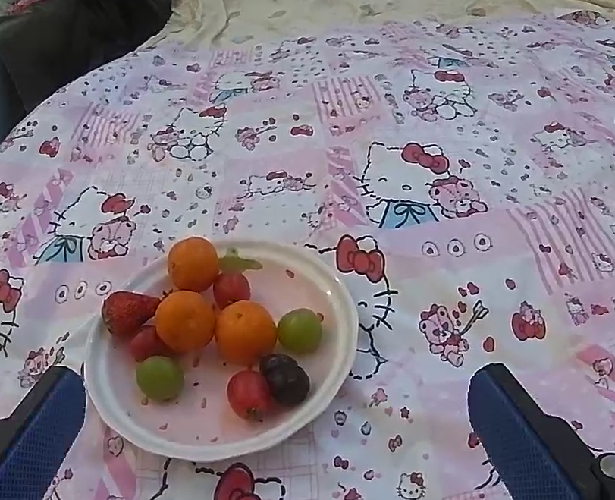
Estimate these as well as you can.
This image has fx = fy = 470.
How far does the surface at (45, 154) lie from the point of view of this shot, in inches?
20.4

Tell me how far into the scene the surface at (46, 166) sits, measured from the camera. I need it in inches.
20.0

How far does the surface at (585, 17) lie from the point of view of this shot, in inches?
30.0

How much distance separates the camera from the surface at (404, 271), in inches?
13.9

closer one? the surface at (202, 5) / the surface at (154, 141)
surface at (154, 141)

